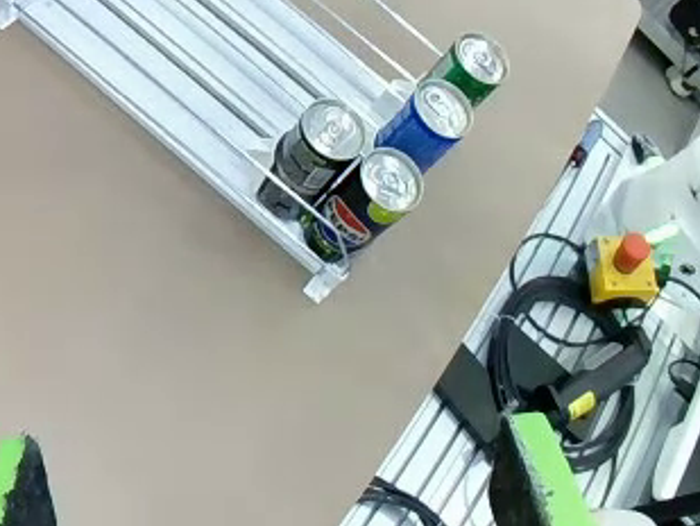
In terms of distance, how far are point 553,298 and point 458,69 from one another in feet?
1.358

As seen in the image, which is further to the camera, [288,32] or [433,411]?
[433,411]

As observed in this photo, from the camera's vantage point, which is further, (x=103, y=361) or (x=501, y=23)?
(x=501, y=23)

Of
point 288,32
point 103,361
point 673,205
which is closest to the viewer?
point 103,361

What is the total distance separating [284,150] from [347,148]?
2.29 inches

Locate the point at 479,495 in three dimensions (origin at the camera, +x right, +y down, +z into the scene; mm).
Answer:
(143, 247, 852)

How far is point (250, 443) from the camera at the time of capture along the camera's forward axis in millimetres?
617

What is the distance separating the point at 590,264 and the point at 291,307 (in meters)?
0.482

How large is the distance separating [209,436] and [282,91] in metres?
0.319

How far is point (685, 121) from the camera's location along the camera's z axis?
250.2 centimetres

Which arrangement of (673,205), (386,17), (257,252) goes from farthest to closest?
(673,205) > (386,17) > (257,252)

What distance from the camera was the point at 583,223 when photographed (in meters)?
1.062

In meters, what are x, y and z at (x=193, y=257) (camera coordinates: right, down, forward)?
(-0.125, -0.004, 0.650)

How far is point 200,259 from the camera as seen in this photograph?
652mm

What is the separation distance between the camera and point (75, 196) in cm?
62.4

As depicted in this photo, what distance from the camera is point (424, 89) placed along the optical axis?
62.3 cm

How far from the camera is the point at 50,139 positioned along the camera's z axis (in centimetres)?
63.2

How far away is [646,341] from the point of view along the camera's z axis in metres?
0.968

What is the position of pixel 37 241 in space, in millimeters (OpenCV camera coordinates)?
(-239, -15, 598)

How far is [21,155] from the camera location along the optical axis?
61.5cm

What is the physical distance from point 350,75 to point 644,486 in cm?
60.5

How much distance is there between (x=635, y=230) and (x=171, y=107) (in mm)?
647
